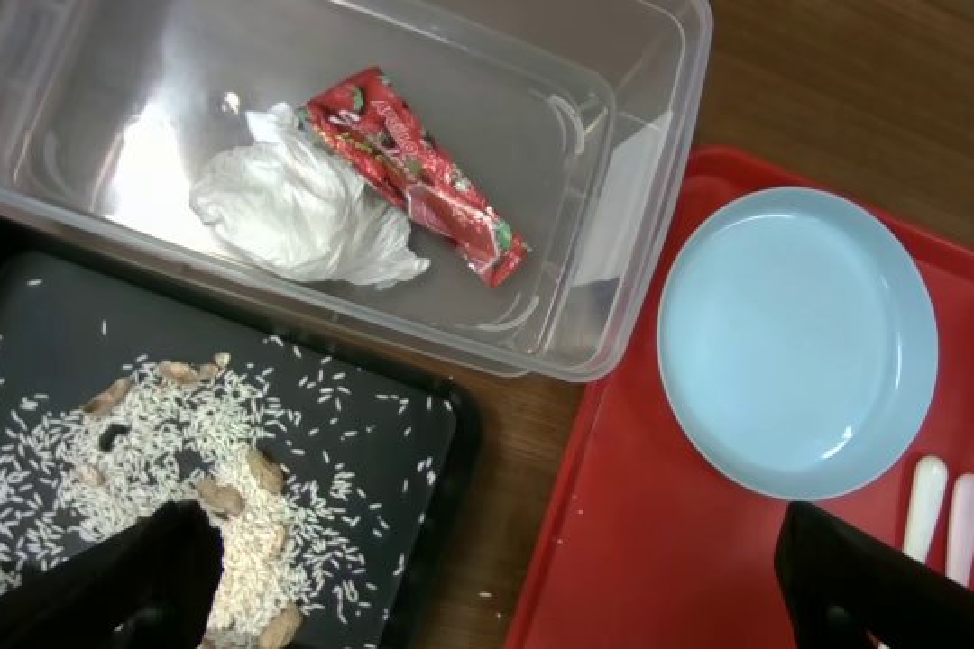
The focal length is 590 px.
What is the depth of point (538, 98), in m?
0.348
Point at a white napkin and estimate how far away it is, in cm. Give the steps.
Location: (309, 217)
Edge pixels: (228, 149), (379, 289)
Apparent size = √((379 − 228)² + (289 − 149)²) = 206 px
Physical size ≈ 10.0 cm
Depth = focal length × physical size / apparent size = 590 × 10.0 / 206 = 28.6 cm
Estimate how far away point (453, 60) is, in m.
0.341
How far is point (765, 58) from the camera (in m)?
0.378
